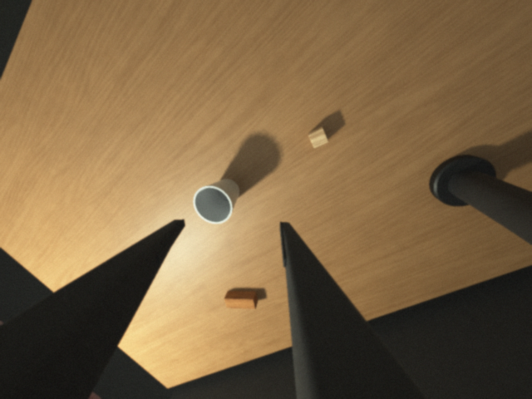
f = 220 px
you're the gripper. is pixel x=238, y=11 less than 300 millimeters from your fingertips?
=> No
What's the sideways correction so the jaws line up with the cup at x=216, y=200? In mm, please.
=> 91 millimeters left
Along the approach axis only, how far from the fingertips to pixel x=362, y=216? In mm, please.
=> 284 millimeters
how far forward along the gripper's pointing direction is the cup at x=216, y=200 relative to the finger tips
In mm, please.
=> 322 millimeters
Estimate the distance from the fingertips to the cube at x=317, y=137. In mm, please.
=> 304 millimeters
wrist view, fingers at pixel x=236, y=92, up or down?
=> Up
